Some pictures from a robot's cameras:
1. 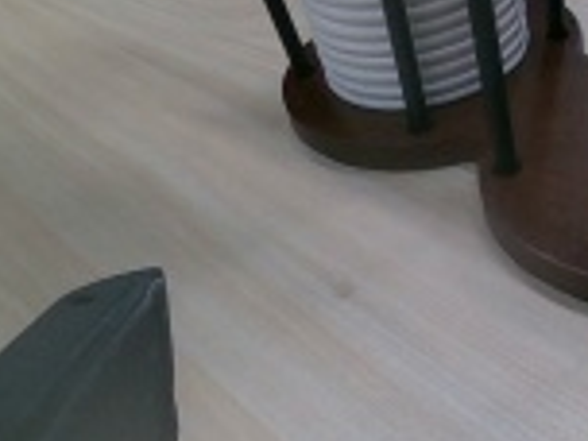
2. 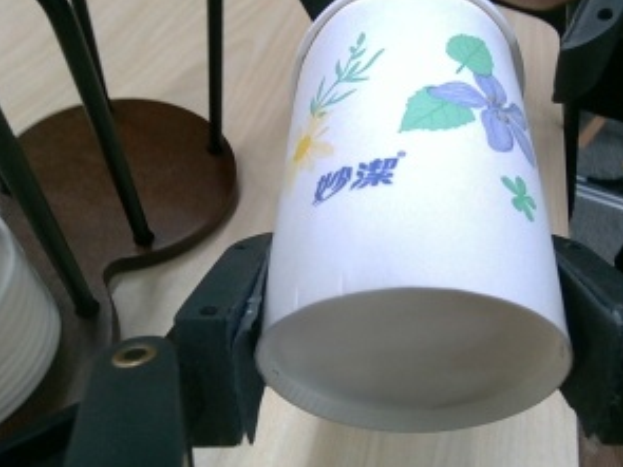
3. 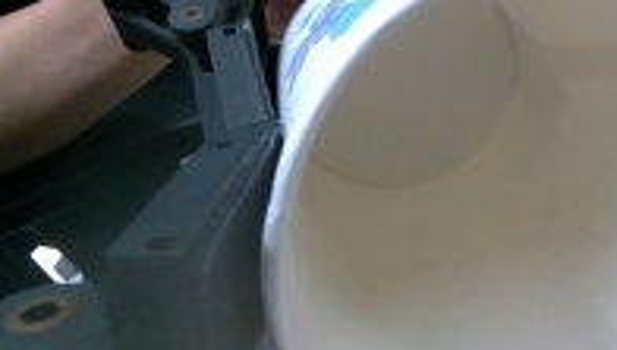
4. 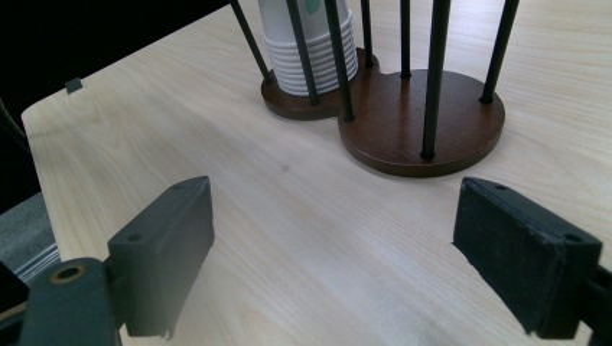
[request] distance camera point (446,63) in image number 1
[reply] Approximately 0.261 meters.
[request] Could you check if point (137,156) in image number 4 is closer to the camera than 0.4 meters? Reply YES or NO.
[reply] YES.
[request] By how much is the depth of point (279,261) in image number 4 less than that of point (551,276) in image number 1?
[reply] 0.036 meters.
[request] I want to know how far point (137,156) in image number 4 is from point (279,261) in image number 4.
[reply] Approximately 0.181 meters.
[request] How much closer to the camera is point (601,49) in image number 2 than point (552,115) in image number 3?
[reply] 0.029 meters.
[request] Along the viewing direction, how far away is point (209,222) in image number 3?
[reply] Approximately 0.073 meters.
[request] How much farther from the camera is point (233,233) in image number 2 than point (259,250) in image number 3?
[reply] 0.148 meters.
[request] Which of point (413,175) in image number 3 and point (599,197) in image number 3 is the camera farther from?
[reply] Point (413,175) in image number 3.
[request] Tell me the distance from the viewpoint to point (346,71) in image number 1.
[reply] Approximately 0.276 meters.
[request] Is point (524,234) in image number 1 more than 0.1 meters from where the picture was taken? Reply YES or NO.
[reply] YES.
